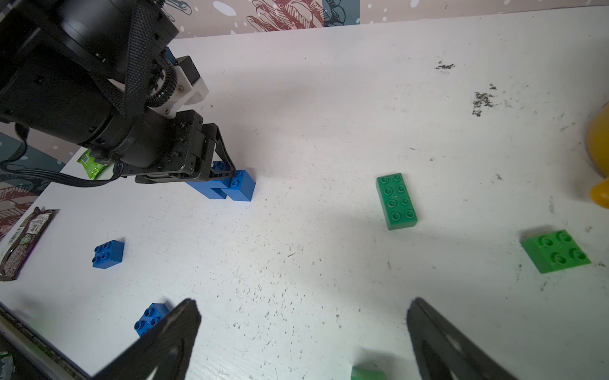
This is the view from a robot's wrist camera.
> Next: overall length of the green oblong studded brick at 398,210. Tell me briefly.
It's 2.6 inches long.
